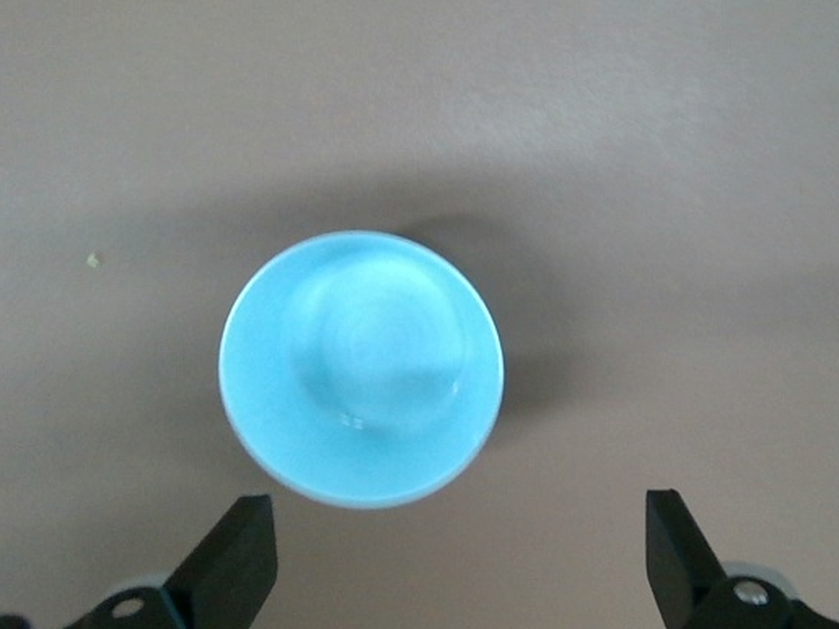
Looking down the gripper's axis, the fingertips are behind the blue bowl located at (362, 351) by 15 cm.
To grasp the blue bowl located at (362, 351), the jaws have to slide left.
